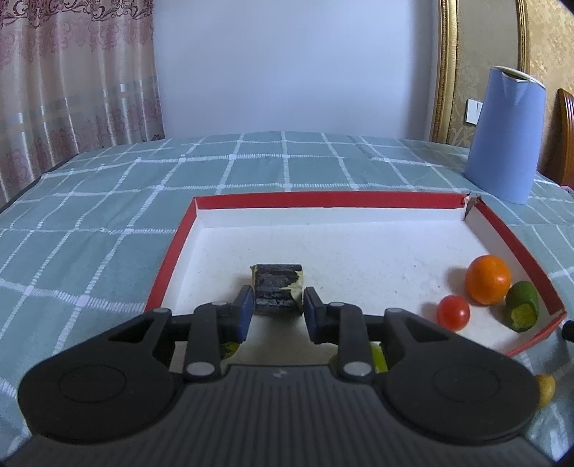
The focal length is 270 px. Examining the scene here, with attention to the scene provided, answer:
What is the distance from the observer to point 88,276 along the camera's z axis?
192 millimetres

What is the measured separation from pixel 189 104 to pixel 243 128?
11.07 inches

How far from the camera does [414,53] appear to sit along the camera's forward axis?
731 millimetres

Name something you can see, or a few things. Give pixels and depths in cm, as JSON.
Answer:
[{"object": "red tray", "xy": [323, 199], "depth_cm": 25.0}, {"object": "red tomato", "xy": [453, 313], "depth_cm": 14.3}]

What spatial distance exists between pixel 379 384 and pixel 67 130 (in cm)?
102.8

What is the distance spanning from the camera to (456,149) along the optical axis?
1.786 feet

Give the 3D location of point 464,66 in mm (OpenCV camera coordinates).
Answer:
(628, -547, 622)

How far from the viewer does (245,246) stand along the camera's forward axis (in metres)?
0.229

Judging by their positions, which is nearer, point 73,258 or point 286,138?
point 73,258

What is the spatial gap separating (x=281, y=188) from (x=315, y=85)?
763 mm

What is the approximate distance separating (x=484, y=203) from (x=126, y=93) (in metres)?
1.262

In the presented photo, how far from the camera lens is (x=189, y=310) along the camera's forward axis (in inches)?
6.79

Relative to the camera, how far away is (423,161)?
0.434 metres

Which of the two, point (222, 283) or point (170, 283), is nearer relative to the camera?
point (170, 283)

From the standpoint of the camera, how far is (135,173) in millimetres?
382

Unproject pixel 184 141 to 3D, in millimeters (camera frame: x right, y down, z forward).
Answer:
(-203, -182, 521)

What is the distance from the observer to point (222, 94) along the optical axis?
997 mm

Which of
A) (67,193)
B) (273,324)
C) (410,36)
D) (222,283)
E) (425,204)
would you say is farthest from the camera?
(410,36)
